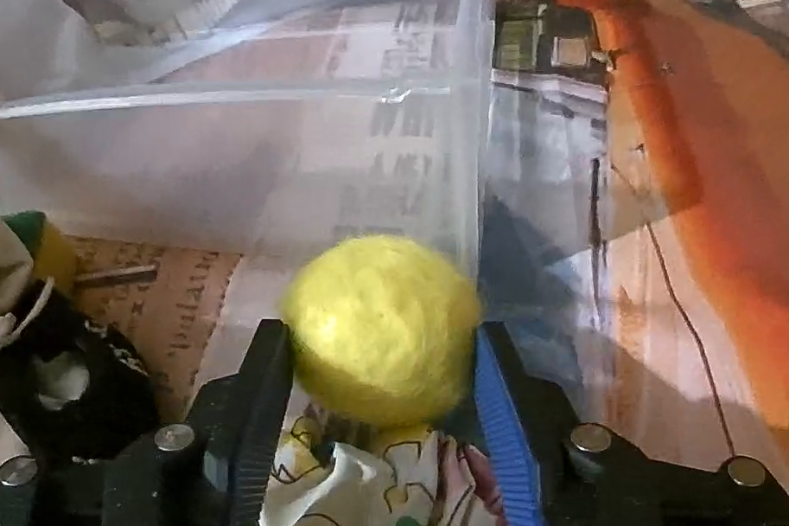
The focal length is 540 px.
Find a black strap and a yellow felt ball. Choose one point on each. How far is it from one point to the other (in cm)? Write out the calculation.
Black strap: pixel (73, 388), depth ~ 11.8 cm
Yellow felt ball: pixel (380, 327), depth ~ 11.0 cm
Gap across the image ~ 8.3 cm
Depth gap = 11.8 - 11.0 = 0.8 cm
Straight-line distance = sqrt(gap across the image**2 + depth gap**2) = sqrt(8.3**2 + 0.8**2) = 8.3 cm
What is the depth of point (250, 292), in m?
0.16
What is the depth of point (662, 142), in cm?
18.5
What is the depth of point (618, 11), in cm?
25.3
